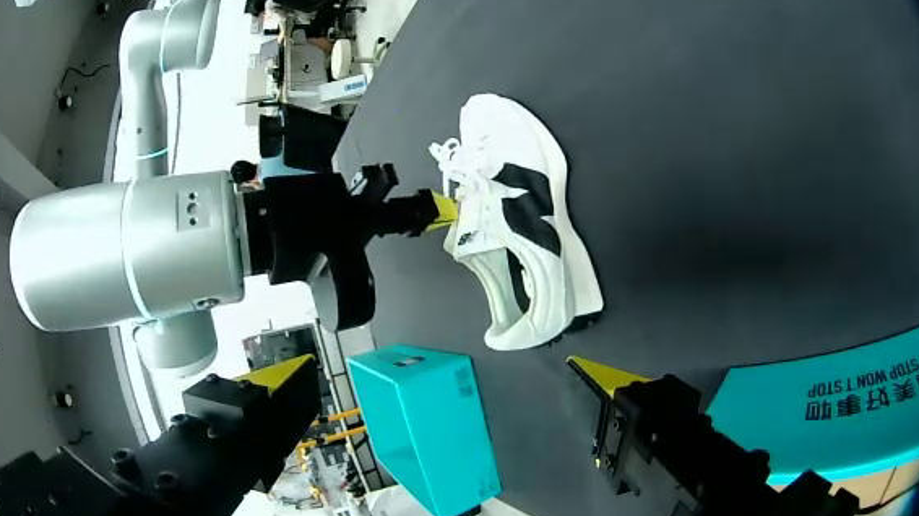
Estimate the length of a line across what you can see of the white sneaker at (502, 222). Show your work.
True size: about 12.5 cm
Edges: (447, 237), (565, 205)
Apparent size = sqrt((565 - 447)^2 + (237 - 205)^2) = 122 px
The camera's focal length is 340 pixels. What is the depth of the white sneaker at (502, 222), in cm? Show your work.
Depth = focal length * true size / apparent size = 340 * 12.5 / 122 = 34.8 cm
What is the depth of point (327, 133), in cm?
218.9
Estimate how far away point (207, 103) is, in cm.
287.8
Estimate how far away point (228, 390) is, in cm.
6.4
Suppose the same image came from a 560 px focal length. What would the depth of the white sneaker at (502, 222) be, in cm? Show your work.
Depth = focal length * true size / apparent size = 560 * 12.5 / 122 = 57.4 cm
